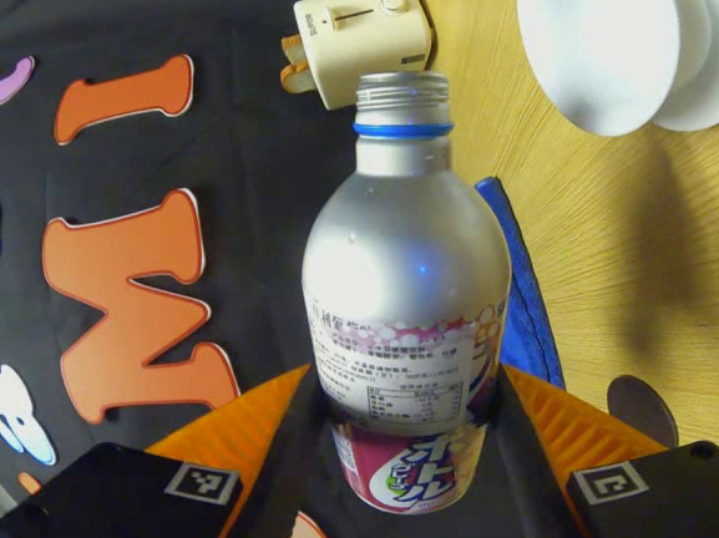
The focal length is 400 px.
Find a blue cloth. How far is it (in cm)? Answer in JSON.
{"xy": [528, 351], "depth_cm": 35.1}
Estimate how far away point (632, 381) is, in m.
0.211
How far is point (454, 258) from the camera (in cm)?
9.3
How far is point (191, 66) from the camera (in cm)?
50.5
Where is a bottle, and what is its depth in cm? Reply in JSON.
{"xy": [406, 252], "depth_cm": 9.1}
